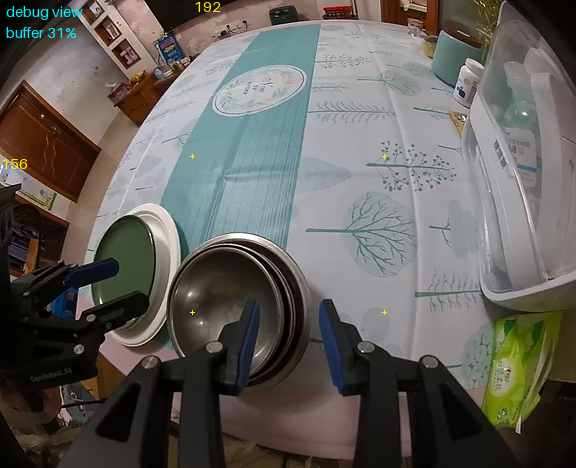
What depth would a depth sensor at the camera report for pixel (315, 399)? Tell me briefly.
That's 190 mm.
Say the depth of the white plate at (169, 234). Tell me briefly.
270 mm or so.
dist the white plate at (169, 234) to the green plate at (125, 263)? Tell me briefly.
I get 98 mm.
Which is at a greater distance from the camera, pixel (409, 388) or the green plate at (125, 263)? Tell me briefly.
The green plate at (125, 263) sits farther back.
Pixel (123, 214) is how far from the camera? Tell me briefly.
Maybe 341 mm.
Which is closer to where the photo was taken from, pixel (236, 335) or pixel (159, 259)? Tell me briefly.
Pixel (236, 335) is the nearer one.
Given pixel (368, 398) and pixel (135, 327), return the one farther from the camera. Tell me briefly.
pixel (135, 327)
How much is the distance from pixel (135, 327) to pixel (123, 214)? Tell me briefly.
Best guess: 235 mm.
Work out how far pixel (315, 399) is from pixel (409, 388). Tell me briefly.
It comes to 164 mm.
